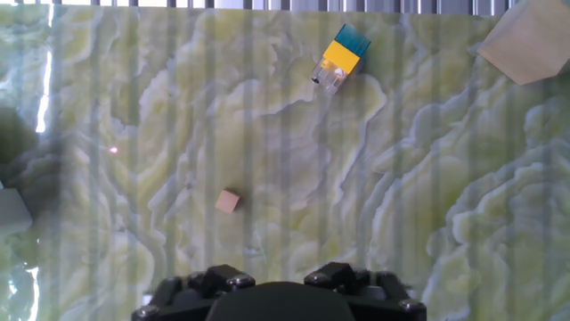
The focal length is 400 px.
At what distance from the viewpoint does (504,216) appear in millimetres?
431

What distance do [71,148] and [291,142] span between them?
22.9 cm

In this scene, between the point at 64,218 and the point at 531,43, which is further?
the point at 64,218

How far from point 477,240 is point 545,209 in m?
0.081

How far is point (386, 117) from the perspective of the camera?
42.8 cm

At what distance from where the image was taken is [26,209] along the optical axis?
41.5 cm

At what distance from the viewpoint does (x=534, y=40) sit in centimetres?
37.6

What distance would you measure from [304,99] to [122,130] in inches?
7.59

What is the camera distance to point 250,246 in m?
0.424

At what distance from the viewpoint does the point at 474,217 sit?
0.431 m

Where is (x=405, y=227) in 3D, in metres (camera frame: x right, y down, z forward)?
(0.125, 0.075, 0.428)

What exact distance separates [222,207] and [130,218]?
0.098 m

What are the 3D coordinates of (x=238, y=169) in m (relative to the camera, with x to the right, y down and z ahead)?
(-0.052, 0.014, 0.424)

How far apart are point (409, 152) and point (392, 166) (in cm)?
2.3

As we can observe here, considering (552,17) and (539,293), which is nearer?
(552,17)

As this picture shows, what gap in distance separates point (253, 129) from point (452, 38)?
9.17 inches

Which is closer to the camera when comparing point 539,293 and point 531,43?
point 531,43

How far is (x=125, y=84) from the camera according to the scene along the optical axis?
16.59 inches

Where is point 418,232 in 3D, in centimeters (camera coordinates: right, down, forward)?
(13.9, 8.0, 42.9)

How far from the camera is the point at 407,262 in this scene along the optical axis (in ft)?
1.405

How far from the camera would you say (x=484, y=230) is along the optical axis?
1.414 feet
